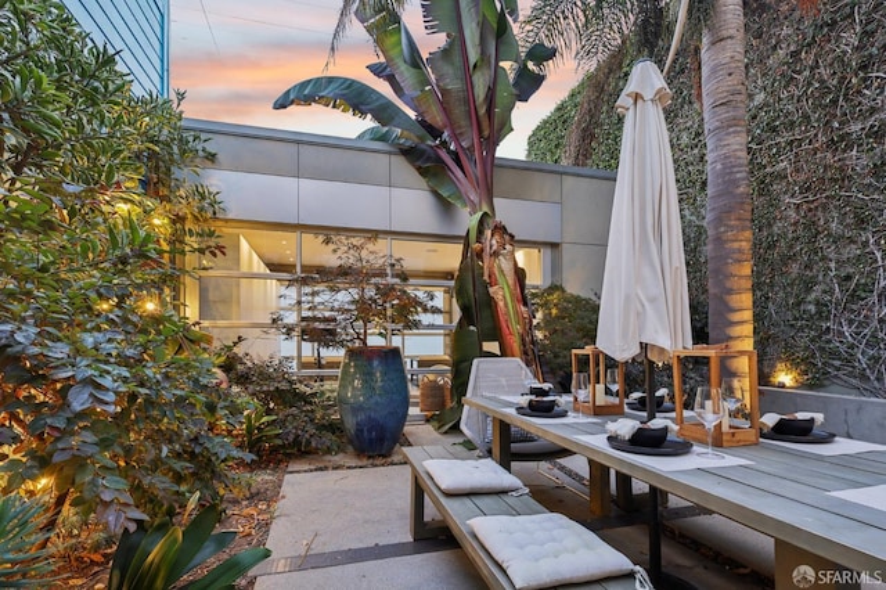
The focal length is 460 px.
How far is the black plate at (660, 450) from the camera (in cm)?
189.6
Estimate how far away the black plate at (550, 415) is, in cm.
282.3
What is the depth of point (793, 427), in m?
2.08
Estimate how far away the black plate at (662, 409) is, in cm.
308.4
